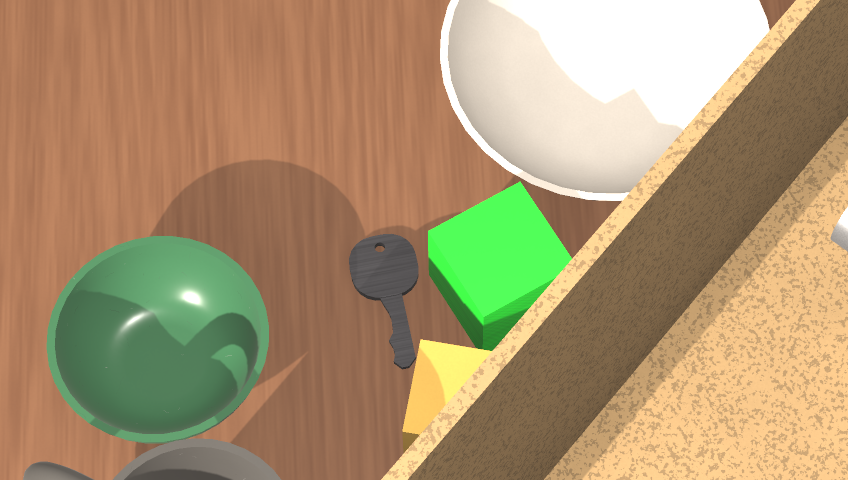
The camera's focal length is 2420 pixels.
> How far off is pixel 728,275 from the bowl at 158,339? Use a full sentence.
A string stretched from the bowl at 158,339 to pixel 728,275 would measure 216 mm.
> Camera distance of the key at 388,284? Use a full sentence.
The photo places the key at 388,284 at a depth of 912 mm.
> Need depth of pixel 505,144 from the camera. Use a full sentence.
Relative to the camera, pixel 505,144 sits at a depth of 923 mm.
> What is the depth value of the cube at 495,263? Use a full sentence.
The estimated depth of the cube at 495,263 from the camera is 876 mm.
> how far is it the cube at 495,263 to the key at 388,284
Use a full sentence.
The real-world distance between the cube at 495,263 and the key at 388,284 is approximately 54 mm.
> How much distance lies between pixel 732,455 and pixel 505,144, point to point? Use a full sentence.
Pixel 505,144 lies at a distance from pixel 732,455 of about 147 mm.
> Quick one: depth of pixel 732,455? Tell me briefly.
Pixel 732,455 lies at roughly 883 mm from the camera.
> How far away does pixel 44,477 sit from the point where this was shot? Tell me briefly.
The camera is separated from pixel 44,477 by 818 mm.
